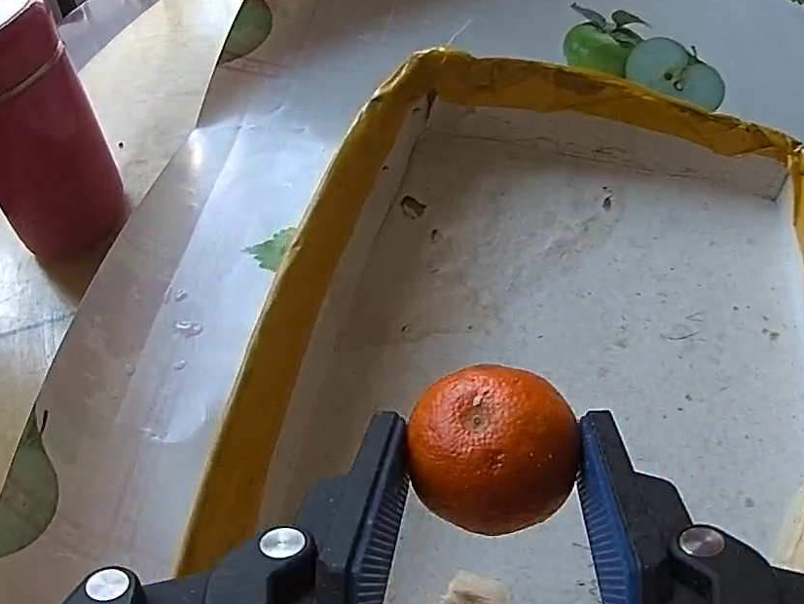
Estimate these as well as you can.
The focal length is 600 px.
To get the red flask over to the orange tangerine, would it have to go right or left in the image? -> right
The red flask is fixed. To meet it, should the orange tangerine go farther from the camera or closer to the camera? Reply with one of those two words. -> farther
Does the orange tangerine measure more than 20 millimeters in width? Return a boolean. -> true
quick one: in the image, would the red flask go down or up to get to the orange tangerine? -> down
